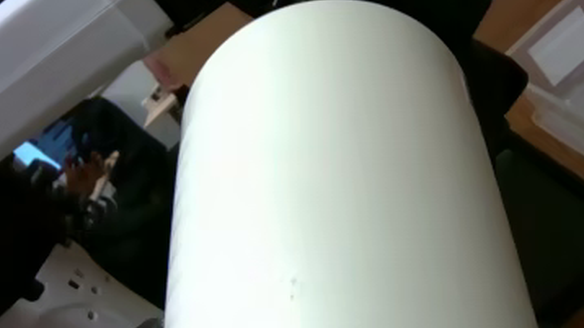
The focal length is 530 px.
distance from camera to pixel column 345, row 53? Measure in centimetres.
It's 9.4 centimetres away.
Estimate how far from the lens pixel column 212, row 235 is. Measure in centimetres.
About 8.4 centimetres from the camera.
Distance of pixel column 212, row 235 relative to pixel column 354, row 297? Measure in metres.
Just about 0.026 metres.
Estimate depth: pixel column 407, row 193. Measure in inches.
3.1 inches.
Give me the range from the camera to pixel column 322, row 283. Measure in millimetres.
It's roughly 71 millimetres from the lens.
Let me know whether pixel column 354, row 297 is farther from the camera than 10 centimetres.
no
